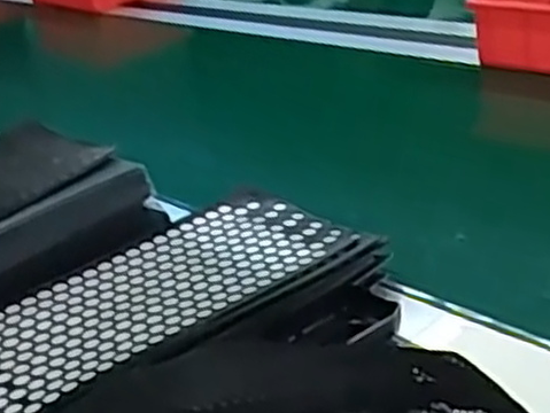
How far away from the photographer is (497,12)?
921mm

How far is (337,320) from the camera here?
21.48 inches

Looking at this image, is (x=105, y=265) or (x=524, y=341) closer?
(x=524, y=341)

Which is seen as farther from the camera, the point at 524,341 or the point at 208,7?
the point at 208,7

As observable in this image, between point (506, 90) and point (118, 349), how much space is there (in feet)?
1.970

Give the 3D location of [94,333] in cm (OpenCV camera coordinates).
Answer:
(-11.0, 7.7, 52.8)

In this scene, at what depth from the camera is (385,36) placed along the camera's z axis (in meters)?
1.458

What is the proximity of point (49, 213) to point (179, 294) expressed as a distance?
0.114 metres

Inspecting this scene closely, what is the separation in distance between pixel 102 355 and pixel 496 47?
23.56 inches

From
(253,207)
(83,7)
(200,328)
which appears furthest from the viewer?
(83,7)

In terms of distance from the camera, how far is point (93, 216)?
0.617 metres

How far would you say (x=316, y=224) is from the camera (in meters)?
0.622

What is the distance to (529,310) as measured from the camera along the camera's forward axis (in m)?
0.567

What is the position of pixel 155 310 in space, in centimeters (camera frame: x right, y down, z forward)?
(-7.4, 6.5, 54.0)

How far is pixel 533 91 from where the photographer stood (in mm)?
945

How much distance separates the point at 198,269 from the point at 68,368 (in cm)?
11.7

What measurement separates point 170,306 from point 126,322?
0.095ft

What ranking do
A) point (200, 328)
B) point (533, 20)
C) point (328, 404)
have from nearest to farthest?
point (328, 404) → point (200, 328) → point (533, 20)

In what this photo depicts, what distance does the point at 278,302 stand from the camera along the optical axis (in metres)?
0.527

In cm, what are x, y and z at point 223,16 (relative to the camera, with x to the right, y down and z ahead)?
(-8.9, -32.7, 151.8)

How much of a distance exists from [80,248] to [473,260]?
0.277 meters

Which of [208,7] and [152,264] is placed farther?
[208,7]

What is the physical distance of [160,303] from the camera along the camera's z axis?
54.8cm
